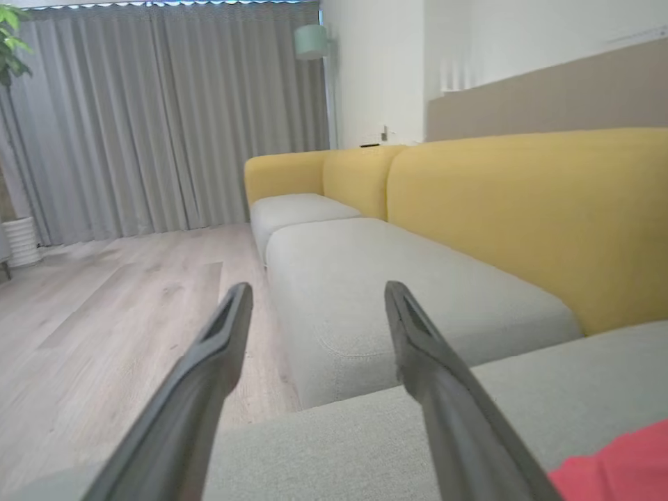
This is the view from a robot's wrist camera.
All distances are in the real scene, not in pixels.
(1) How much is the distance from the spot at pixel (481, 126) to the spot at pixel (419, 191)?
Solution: 0.40m
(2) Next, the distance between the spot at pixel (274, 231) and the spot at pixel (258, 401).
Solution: 0.84m
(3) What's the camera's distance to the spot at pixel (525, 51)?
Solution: 1.49m
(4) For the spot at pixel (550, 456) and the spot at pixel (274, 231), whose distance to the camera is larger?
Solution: the spot at pixel (274, 231)
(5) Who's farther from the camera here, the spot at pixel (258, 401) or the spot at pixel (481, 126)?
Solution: the spot at pixel (481, 126)
